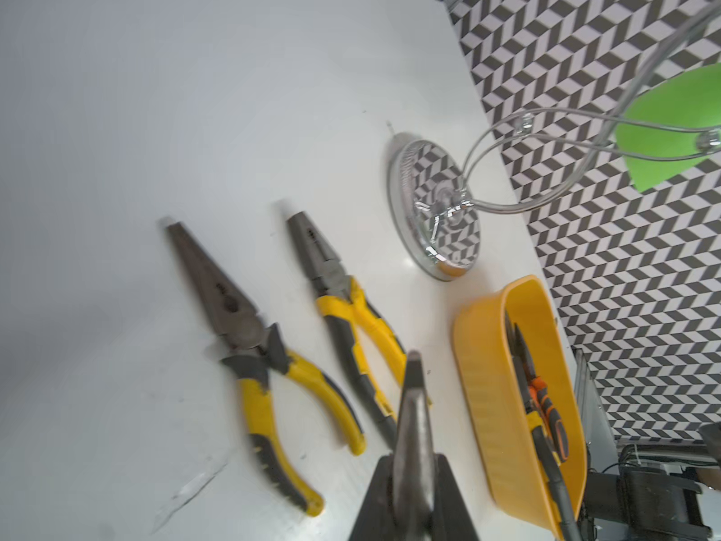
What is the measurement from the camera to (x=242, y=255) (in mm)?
197

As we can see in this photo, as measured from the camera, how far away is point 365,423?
22.2 centimetres

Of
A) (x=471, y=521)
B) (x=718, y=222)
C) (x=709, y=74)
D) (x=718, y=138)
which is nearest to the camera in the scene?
(x=471, y=521)

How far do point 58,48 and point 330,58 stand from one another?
0.650 feet

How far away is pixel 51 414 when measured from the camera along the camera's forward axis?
0.129 metres

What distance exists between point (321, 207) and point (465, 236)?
18.2 centimetres

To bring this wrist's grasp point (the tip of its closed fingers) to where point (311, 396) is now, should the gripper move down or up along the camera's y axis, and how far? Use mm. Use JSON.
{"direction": "down", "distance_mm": 23}

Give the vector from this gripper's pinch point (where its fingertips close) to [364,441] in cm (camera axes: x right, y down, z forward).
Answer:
(-0.8, 5.3, 10.8)

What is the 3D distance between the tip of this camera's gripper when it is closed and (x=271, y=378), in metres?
0.115

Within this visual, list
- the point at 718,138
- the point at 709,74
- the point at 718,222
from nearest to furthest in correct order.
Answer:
1. the point at 718,138
2. the point at 709,74
3. the point at 718,222

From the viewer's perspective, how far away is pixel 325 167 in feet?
0.862

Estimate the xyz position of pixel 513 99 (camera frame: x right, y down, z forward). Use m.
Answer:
(0.291, -0.300, 0.557)

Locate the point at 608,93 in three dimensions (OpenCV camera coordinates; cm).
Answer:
(41.0, -27.4, 47.1)

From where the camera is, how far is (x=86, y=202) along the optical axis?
0.157 meters

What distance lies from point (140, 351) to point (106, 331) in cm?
1.5

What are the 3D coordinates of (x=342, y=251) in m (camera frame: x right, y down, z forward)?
(-0.013, -0.013, 0.251)

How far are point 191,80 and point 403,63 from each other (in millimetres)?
281

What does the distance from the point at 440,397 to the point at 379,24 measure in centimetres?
40.5

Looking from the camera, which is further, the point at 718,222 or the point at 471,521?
the point at 718,222

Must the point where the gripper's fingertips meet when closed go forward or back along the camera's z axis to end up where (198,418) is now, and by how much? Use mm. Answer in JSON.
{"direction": "forward", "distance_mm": 67}

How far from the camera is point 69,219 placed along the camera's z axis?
15.1cm

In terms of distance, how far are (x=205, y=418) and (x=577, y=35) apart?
2.228 feet

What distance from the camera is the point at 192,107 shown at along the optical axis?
0.202 metres

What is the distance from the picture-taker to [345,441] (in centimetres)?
20.8

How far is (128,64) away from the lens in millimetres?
186

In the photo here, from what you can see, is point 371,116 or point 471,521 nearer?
point 471,521

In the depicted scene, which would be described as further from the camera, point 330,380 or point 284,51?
point 284,51
